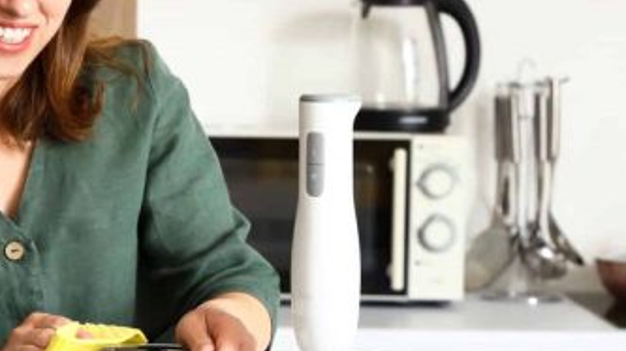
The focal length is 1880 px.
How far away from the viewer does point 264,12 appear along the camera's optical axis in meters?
3.26

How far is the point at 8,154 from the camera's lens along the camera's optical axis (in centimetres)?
177

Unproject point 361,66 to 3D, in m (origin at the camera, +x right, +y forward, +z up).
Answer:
(0.08, 3.18, 0.18)

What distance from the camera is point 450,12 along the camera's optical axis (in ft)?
9.92

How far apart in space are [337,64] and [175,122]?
1447 millimetres

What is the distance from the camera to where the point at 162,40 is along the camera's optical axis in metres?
3.26

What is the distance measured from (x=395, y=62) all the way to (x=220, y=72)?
12.3 inches

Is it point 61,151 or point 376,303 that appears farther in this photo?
point 376,303

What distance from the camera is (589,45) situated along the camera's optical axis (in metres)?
3.30

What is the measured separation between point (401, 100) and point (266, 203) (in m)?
0.35

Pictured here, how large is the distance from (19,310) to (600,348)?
121 cm

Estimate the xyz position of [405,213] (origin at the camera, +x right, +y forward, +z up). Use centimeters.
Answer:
(14, 289, -6)

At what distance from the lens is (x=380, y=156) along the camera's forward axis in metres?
2.90

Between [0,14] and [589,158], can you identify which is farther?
[589,158]

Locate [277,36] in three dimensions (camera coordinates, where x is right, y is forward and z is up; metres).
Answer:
(-0.06, 3.26, 0.24)

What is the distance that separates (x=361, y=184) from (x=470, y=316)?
262 millimetres

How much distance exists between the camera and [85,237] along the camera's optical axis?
69.7 inches

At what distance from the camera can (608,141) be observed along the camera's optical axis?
3.31 m

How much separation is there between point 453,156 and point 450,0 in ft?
0.91

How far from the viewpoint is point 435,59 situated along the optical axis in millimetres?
3147

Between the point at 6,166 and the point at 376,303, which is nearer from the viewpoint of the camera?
the point at 6,166
